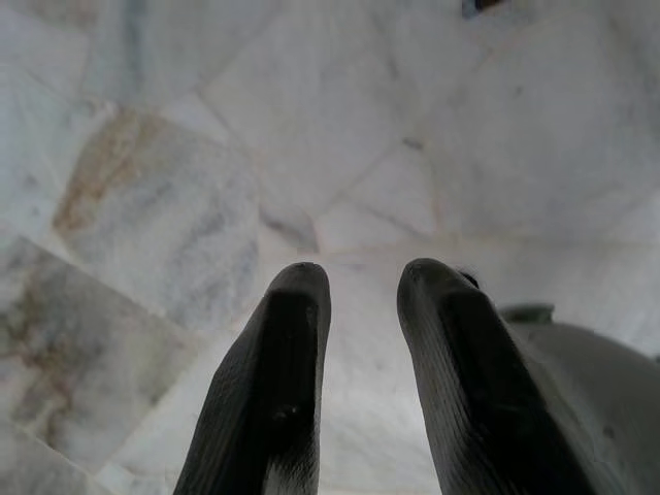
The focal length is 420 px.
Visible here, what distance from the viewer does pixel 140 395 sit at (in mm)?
750

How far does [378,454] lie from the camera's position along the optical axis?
0.67 m

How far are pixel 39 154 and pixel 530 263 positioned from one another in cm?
92.7

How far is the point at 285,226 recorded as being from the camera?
27.51 inches

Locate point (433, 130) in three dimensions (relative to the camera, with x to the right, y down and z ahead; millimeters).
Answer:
(159, -186, 658)

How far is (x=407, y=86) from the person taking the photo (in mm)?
667

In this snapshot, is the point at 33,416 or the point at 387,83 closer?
the point at 387,83

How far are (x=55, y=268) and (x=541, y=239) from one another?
0.87 metres

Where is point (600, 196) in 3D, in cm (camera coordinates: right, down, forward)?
(39.8, -7.7, 61.6)

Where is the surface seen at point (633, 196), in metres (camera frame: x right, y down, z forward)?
(0.442, -0.076, 0.609)

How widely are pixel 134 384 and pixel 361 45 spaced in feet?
2.33

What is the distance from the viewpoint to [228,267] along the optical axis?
71.6 cm

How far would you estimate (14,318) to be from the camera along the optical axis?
2.676ft

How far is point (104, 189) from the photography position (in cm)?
77.7

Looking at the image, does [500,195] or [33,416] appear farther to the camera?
[33,416]

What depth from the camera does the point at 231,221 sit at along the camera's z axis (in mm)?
717

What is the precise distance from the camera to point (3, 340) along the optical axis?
82.0cm

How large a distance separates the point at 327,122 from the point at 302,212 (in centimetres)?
15.6

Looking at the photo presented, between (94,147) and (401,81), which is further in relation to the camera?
(94,147)

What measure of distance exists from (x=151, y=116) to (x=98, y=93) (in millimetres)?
142

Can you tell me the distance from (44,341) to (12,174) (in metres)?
0.34
